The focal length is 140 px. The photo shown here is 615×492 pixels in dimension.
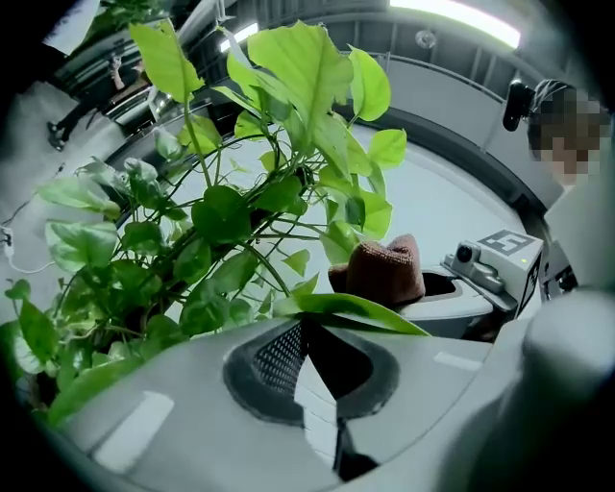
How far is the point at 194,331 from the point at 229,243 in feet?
0.487

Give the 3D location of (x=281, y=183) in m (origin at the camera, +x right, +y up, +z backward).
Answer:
(-0.044, 0.102, -0.229)

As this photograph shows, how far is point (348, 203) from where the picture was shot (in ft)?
0.872

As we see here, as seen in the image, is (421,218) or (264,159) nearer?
(264,159)

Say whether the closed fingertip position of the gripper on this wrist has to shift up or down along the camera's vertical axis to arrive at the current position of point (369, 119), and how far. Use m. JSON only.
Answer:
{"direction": "up", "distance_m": 0.321}

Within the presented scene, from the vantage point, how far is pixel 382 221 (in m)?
0.209

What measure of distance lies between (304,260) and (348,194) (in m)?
0.222

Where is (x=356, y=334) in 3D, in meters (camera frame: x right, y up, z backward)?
(0.027, -0.050, -0.070)

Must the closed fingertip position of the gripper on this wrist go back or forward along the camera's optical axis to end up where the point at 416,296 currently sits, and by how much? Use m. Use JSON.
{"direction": "back", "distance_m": 0.025}

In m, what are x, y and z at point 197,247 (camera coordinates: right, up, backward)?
(-0.152, -0.005, -0.173)

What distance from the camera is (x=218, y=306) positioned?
13.7 centimetres

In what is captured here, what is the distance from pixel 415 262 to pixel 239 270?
0.260 meters

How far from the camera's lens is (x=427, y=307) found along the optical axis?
0.078m

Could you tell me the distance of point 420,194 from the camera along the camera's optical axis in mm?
843

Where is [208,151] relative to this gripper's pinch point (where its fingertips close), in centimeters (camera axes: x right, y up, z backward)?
(-21.7, 24.8, -12.9)

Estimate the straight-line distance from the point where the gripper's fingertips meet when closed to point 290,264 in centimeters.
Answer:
31.2

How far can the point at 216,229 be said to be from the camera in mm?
197

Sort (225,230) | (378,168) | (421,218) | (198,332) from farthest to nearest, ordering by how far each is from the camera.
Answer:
(421,218)
(378,168)
(225,230)
(198,332)

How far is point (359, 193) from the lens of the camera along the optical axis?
0.224 m

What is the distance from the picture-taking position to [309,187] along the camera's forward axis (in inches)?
12.93

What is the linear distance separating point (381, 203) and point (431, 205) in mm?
956

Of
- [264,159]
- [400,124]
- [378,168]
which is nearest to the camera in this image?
[378,168]

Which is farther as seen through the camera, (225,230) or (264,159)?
(264,159)

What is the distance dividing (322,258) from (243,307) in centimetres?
44.2

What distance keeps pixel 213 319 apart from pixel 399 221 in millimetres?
854

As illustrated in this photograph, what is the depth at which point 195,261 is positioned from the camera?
16.9 cm

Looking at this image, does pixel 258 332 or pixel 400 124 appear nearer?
pixel 258 332
